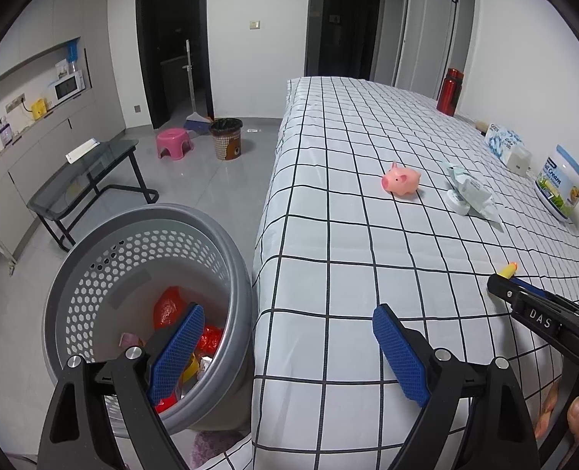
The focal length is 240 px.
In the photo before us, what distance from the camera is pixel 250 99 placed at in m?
2.03

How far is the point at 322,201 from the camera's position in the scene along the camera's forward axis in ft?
0.77

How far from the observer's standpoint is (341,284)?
17.2cm

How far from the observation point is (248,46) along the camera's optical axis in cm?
158.9

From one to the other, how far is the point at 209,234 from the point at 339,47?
12.074 ft

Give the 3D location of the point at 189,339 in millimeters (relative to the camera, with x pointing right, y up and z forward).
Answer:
(-45, -46, 90)

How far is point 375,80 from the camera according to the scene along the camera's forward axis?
2.61 meters

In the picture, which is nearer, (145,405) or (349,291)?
(145,405)

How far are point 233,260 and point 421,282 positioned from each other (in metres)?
0.17

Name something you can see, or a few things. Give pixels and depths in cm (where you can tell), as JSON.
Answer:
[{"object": "brown bin", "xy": [227, 138], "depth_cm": 155.8}, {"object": "pink stool", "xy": [173, 140], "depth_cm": 160.9}, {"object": "grey perforated basket", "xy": [147, 223], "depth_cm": 26.8}, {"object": "glass side table", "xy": [85, 174]}]

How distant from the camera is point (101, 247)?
0.24 metres

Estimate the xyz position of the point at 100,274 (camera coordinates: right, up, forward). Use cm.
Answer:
(-27.1, -5.4, 25.1)

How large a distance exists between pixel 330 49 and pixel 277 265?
366.1 cm

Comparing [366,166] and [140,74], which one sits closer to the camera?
[366,166]

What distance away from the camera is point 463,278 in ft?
0.58

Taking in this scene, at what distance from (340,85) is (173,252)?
2.385ft

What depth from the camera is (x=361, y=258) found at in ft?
0.62

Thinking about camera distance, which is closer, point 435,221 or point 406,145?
point 435,221
